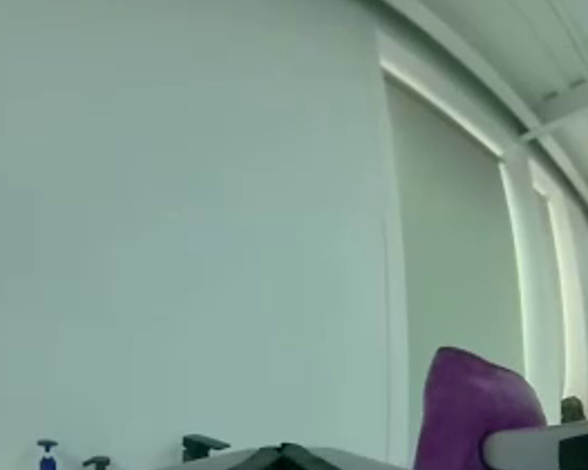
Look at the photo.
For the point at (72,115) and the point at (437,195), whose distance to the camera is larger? The point at (437,195) is the farther one.
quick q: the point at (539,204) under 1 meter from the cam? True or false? false
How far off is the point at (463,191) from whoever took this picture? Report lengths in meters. About 1.78 meters.
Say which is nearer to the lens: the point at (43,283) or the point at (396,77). The closer one is the point at (43,283).
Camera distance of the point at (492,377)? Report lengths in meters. The point at (492,377) sits about 0.20 meters away.
